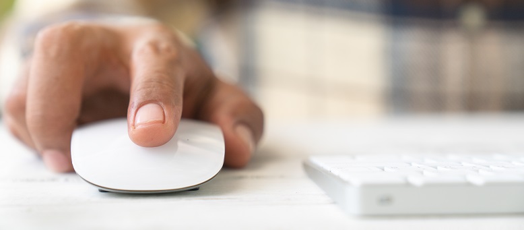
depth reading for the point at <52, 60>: 0.302 meters
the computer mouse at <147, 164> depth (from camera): 0.251 meters
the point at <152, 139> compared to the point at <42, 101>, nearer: The point at <152, 139>
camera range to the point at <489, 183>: 0.222 meters
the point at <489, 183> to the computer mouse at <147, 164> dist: 0.120 meters
